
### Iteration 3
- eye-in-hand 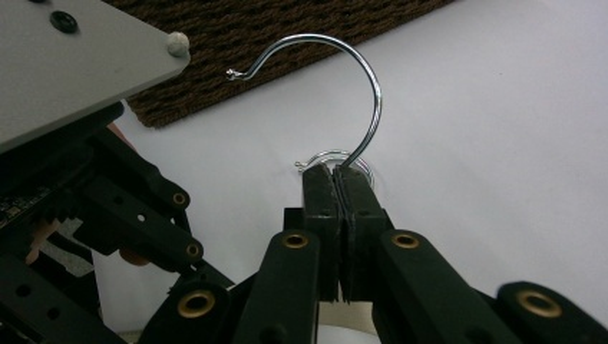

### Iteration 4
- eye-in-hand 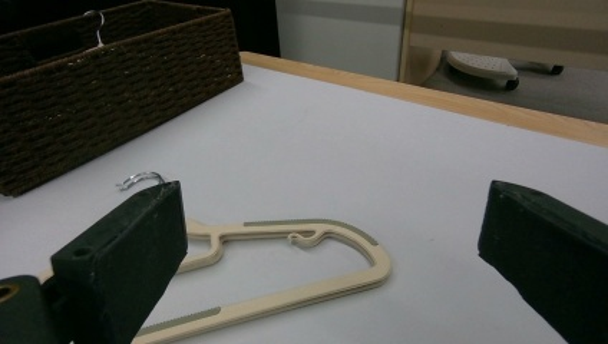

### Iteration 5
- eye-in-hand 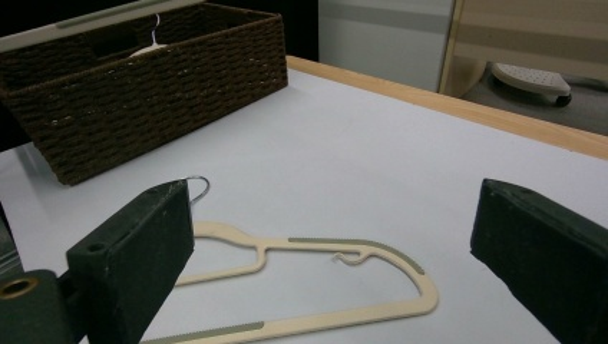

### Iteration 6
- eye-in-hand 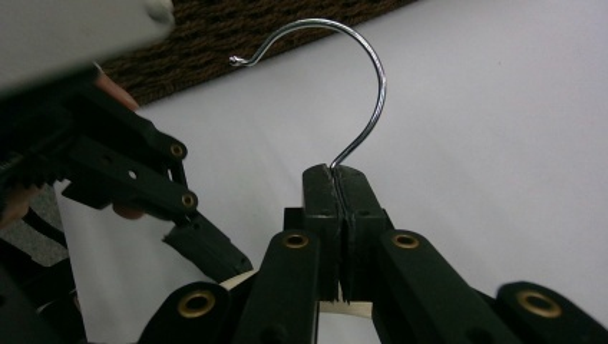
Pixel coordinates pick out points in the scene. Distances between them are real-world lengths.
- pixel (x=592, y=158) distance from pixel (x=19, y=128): 297 mm
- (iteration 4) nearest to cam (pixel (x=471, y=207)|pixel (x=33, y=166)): pixel (x=471, y=207)
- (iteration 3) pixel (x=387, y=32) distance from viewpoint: 290 mm
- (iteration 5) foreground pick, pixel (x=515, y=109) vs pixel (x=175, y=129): pixel (x=175, y=129)
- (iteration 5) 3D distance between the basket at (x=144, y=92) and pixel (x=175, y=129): 66 mm
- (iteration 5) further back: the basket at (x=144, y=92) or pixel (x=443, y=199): the basket at (x=144, y=92)
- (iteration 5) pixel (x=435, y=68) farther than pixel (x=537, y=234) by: 1380 mm
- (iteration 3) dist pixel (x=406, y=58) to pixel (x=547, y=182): 145 mm
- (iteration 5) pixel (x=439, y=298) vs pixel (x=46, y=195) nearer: pixel (x=439, y=298)
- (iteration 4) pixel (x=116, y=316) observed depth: 62 mm
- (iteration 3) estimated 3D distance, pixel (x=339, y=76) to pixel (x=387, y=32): 73 mm
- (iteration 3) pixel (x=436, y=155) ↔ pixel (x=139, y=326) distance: 216 mm
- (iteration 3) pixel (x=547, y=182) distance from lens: 199 mm
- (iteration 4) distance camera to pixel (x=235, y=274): 258 mm
